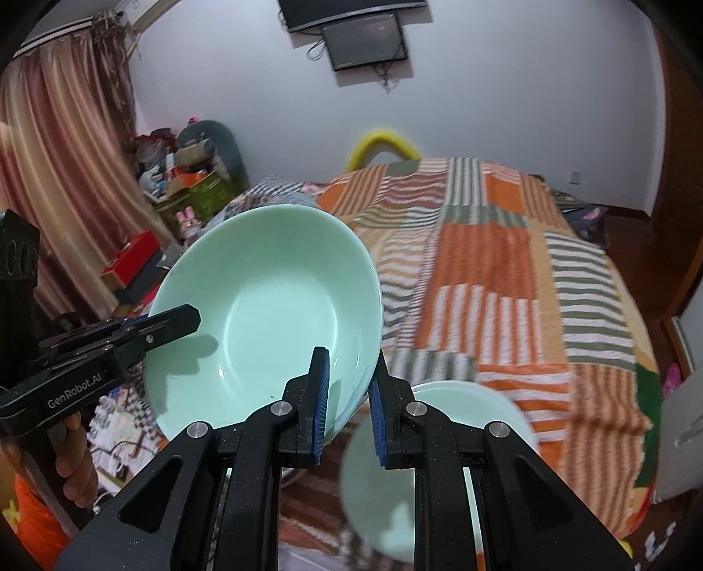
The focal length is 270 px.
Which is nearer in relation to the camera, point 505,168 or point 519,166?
point 505,168

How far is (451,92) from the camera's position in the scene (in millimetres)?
1061

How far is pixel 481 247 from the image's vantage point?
38.3 centimetres

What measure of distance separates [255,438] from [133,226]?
6.176 feet

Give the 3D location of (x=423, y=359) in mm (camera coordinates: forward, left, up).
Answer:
(291, -89, -76)

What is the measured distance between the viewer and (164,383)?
13.8 centimetres

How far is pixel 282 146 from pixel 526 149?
4.877 ft

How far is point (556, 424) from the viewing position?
0.19 m

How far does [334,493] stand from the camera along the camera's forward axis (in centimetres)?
22.2

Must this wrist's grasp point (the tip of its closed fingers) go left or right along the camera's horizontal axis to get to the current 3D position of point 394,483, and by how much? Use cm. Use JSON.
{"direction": "right", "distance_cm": 4.8}

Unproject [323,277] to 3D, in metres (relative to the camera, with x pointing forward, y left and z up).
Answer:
(0.160, 0.012, 0.009)

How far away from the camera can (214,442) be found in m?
0.07

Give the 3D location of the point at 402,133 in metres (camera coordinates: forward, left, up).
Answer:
(1.311, -0.329, 0.887)

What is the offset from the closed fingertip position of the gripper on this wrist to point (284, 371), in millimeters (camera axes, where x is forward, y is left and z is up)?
(27, 37, -11)

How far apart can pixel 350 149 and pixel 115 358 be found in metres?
1.61

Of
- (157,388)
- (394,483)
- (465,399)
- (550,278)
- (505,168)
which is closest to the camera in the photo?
(157,388)

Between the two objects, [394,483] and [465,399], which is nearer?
[394,483]

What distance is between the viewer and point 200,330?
16.8 centimetres

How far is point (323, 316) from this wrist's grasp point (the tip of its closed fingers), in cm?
4.1

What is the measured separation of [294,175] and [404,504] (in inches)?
69.79

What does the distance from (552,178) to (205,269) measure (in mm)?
1877

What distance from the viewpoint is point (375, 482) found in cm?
21.4

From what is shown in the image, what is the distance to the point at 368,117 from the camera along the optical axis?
1.28m

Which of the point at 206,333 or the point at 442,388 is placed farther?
the point at 442,388

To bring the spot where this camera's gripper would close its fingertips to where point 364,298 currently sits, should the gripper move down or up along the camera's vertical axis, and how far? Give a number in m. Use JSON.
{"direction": "up", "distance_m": 0.034}

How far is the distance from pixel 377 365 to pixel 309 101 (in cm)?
162.1

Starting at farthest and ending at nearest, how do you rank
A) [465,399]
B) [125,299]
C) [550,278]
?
[125,299] → [550,278] → [465,399]
